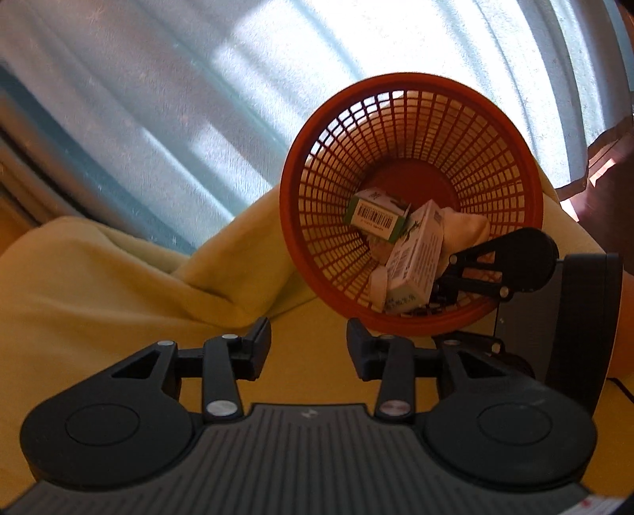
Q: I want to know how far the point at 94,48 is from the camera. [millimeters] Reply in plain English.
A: The point at 94,48 has a depth from the camera of 292 millimeters.
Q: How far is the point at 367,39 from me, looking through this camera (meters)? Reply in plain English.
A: The z-distance from the camera to the point at 367,39 is 0.425 meters.
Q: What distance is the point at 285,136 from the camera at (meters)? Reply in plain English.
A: The z-distance from the camera to the point at 285,136 is 0.533 meters.
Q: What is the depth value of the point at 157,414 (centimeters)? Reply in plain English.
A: The point at 157,414 lies at roughly 5.3 centimeters from the camera.
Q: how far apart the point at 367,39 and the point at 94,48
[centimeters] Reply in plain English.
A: From the point at 367,39 to the point at 94,48 it is 47.2 centimeters.
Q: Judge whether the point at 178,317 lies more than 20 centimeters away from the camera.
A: Yes
